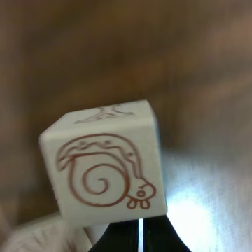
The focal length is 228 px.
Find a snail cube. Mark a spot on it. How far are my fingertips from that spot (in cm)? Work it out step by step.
Where the fingertips would meet: at (137, 206), depth ≈ 9.5 cm
Snail cube: at (103, 171), depth ≈ 6.1 cm
Forward = object depth - fingertip depth = 6.1 - 9.5 = -3.4 cm
Right of the fingertips ≈ -0.9 cm
Down from the fingertips ≈ -2.1 cm
Total distance = √(forward² + right² + down²) = √((-3.4)² + (-0.9)² + (-2.1)²) = 4.1 cm
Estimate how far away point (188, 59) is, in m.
0.083
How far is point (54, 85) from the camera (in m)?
0.084
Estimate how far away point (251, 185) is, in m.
0.098
